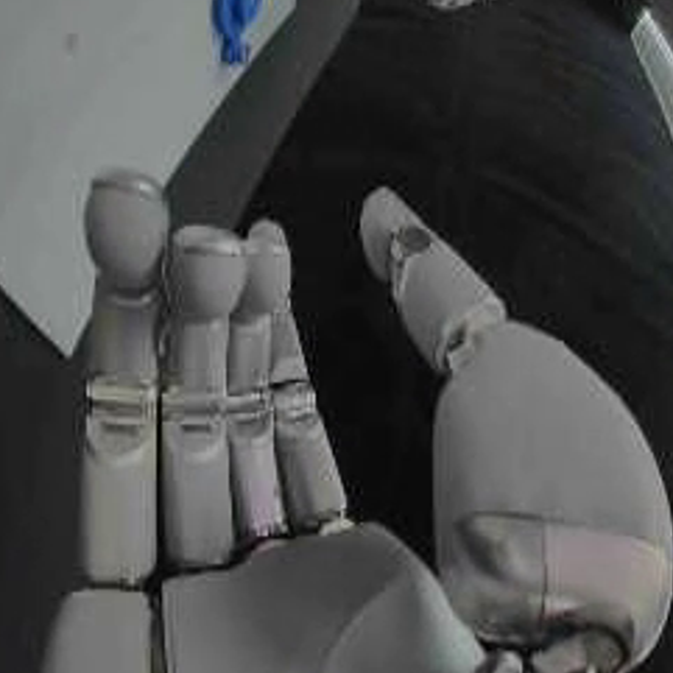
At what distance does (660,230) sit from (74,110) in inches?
72.83

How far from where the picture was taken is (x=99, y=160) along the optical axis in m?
0.19

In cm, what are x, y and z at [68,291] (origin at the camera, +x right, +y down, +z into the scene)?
(-17.1, -2.1, 20.3)

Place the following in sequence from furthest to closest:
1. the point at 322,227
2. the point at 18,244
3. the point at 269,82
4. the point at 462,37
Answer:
the point at 462,37
the point at 322,227
the point at 269,82
the point at 18,244

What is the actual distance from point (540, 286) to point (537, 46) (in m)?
1.18

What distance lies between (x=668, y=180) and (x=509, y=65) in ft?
3.27

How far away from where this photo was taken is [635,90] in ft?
5.20

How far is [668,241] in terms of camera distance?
3.949ft

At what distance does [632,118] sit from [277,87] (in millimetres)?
2018

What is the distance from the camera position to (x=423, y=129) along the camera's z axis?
1080 mm

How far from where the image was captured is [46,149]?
0.486 feet

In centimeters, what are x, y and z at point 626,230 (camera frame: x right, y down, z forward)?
(111.4, -31.5, 114.9)

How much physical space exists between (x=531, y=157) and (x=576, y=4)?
68.19 inches

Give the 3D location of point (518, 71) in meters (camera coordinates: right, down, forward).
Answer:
(0.770, -0.902, 1.317)

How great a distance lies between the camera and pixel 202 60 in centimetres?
25.8

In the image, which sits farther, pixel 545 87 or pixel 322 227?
pixel 545 87

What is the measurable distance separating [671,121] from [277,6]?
2.57m

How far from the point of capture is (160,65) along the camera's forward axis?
213 mm

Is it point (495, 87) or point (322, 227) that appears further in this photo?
point (495, 87)

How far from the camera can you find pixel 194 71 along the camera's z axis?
25.6 cm

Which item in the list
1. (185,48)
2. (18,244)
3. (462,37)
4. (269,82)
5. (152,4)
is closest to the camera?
(18,244)

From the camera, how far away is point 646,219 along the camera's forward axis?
120.7 cm
